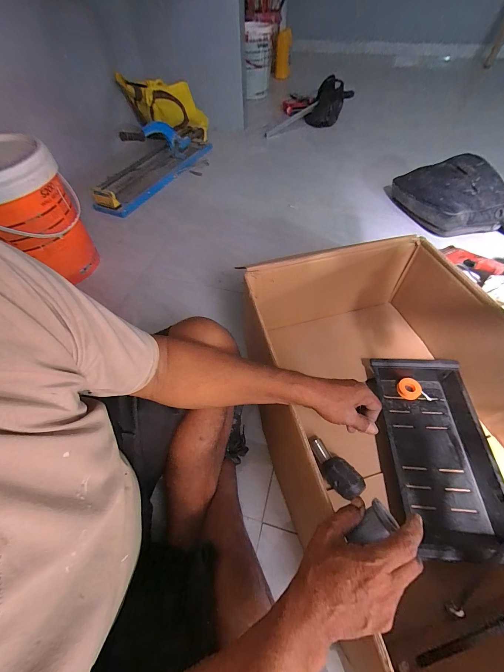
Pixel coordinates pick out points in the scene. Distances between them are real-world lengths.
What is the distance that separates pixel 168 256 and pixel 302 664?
1083 millimetres

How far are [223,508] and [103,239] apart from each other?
3.616 feet

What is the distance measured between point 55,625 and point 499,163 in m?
2.475

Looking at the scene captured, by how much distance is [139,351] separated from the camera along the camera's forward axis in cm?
33.5

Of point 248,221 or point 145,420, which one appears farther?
point 248,221

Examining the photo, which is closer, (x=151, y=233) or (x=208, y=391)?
(x=208, y=391)

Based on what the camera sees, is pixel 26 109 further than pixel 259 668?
Yes

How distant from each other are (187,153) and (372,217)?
1.064 m

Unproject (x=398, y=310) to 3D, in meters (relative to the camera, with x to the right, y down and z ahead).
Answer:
(0.449, -0.077, 0.825)

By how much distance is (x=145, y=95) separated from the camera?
1348 millimetres

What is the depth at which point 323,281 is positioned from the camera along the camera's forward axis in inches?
27.51

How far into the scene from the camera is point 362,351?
73.9 centimetres

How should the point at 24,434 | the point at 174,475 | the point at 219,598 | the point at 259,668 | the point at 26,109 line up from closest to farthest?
the point at 24,434 < the point at 259,668 < the point at 219,598 < the point at 174,475 < the point at 26,109

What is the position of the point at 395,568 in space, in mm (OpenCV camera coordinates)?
(149, 242, 280)

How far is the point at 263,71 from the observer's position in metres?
2.019

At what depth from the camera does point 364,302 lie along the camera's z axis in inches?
31.97

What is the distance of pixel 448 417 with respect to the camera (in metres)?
0.639

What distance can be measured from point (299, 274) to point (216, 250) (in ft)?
1.668

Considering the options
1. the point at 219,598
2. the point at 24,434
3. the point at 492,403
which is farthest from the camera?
the point at 492,403

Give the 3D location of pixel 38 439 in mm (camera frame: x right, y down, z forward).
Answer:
(-162, 79, 205)

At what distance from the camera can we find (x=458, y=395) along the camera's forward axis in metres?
0.633

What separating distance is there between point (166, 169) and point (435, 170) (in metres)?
1.211

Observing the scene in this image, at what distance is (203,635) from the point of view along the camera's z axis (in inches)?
13.09
